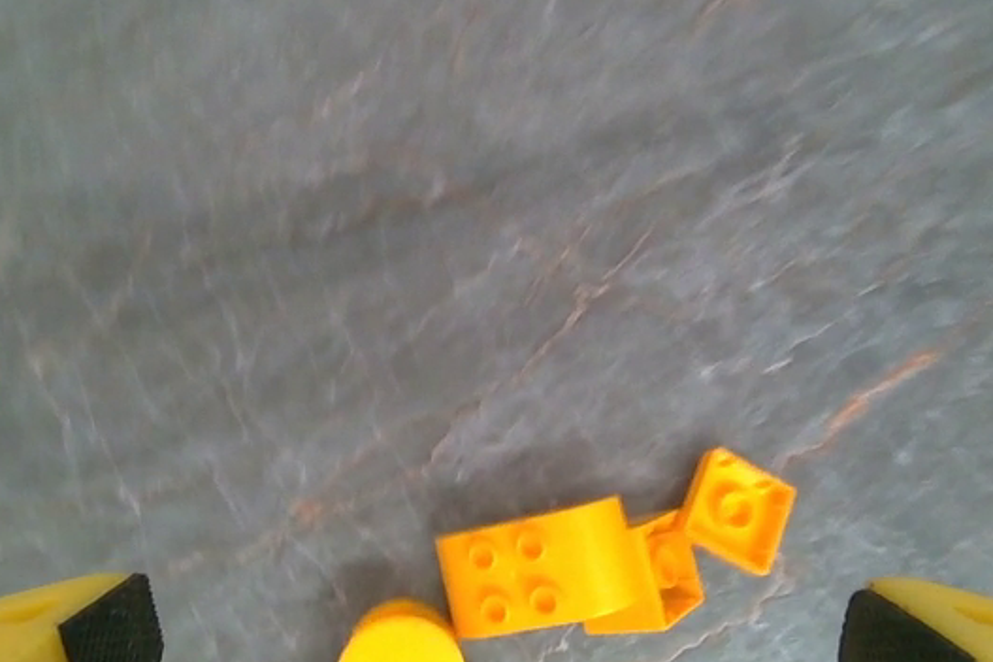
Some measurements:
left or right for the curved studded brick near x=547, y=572 Right.
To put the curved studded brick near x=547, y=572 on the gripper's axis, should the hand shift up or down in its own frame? Down.
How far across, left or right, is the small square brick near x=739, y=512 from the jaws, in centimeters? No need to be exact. Right by 8 cm.
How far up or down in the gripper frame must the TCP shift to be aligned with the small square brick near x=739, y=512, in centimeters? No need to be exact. Down by 9 cm.
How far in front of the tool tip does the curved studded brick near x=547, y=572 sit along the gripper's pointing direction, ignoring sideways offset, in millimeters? Approx. 98 mm.
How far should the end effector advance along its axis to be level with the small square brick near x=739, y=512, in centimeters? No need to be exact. Approx. 13 cm.
